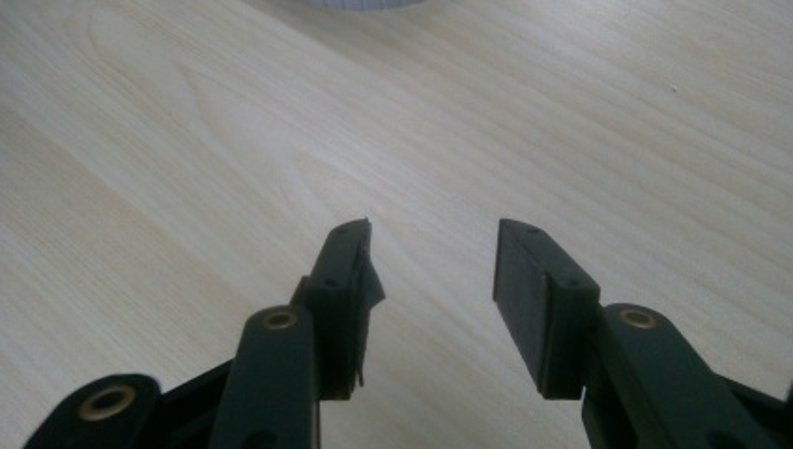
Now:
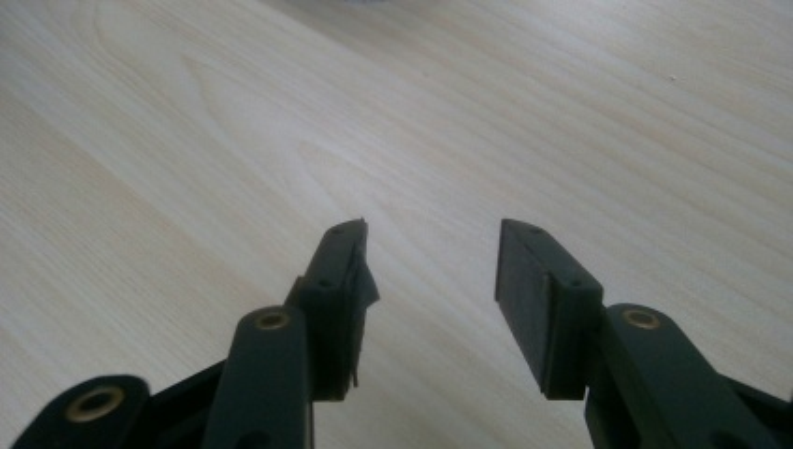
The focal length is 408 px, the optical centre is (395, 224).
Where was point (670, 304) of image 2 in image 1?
[671, 320]
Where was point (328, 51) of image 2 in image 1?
[325, 60]
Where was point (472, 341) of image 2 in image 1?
[471, 358]
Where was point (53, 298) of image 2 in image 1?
[45, 312]
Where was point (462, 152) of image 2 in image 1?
[462, 164]
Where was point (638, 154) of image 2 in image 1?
[639, 167]
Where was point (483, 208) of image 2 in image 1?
[482, 222]
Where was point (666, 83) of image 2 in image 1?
[668, 94]
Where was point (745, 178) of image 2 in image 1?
[747, 192]
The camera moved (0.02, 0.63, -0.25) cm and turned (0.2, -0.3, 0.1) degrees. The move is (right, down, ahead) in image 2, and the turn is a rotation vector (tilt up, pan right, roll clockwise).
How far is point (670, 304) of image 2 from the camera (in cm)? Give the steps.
In image 1: (671, 320)
Lens distortion: small
Corrected for the turn = (671, 320) rotated by (-0.2, 0.3, -0.1) degrees = (675, 321)
Parallax in y = 321 - 304 = 17 px
Pixels from centre = 321 - 224 = 97 px
Depth = (focal length * move down - pixels from centre * move ahead) / parallax = (408 * 0.63 - 97 * (-0.25)) / 17 = (257.04 - (-24.25)) / 17 = 281.29 / 17 = 16.5 cm
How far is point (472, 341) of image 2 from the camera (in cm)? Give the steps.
In image 1: (471, 358)
Lens distortion: small
Corrected for the turn = (471, 358) rotated by (-0.2, 0.3, -0.1) degrees = (474, 360)
Parallax in y = 360 - 341 = 19 px
Pixels from centre = 360 - 224 = 136 px
Depth = (focal length * move down - pixels from centre * move ahead) / parallax = (408 * 0.63 - 136 * (-0.25)) / 19 = (257.04 - (-34)) / 19 = 291.04 / 19 = 15.3 cm
